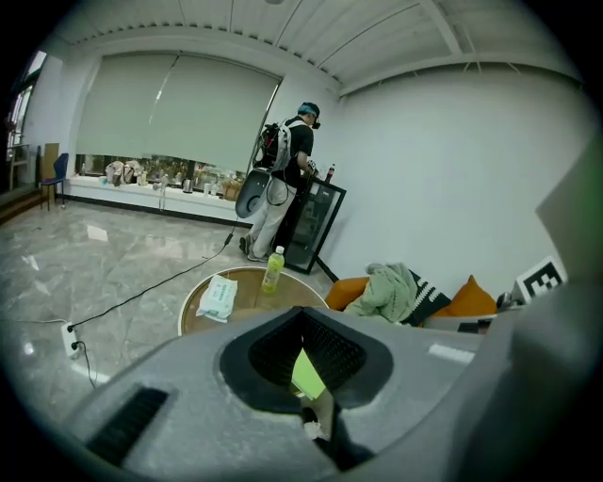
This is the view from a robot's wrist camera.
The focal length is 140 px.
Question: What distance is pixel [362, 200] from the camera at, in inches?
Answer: The depth is 57.8 inches.

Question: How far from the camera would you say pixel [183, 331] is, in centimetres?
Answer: It's roughly 29.5 centimetres from the lens.

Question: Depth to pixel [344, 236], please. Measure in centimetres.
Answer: I'd say 162.8 centimetres.

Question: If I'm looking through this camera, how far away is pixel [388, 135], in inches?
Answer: Roughly 47.5 inches from the viewpoint.

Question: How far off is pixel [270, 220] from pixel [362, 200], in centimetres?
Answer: ~99.9 centimetres

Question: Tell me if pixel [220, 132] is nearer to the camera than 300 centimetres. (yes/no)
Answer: yes

